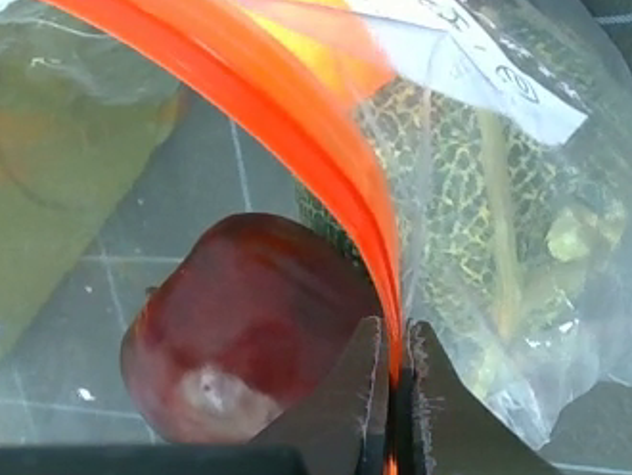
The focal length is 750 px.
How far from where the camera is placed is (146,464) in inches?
1.39

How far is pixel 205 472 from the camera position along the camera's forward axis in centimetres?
3.5

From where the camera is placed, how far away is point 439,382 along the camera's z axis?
105mm

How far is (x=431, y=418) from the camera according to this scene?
0.300 feet

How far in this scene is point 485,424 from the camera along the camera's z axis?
0.296ft

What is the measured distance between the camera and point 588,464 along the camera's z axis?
0.36 meters
